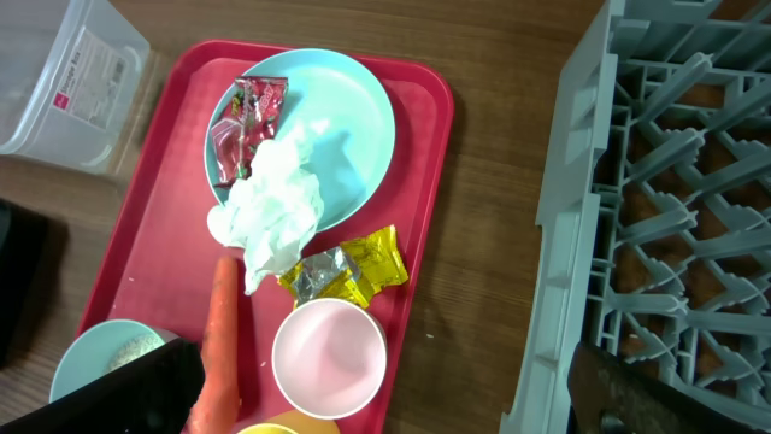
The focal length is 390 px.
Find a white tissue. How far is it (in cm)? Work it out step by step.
Pixel: (263, 222)
Endpoints: (247, 179), (316, 230)
Size in pixels = √((316 − 247)² + (230 − 179)²) = 86 px
Physical size ≈ 7.0 cm
Distance from the camera = focal length × physical size ÷ size in pixels = 390 × 7.0 ÷ 86 = 31.7 cm
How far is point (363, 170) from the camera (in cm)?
35.9
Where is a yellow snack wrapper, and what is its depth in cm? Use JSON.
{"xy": [359, 279], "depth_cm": 28.3}
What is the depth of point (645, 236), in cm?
28.0
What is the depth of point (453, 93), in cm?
37.0
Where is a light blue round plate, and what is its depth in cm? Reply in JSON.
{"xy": [335, 92], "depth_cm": 37.9}
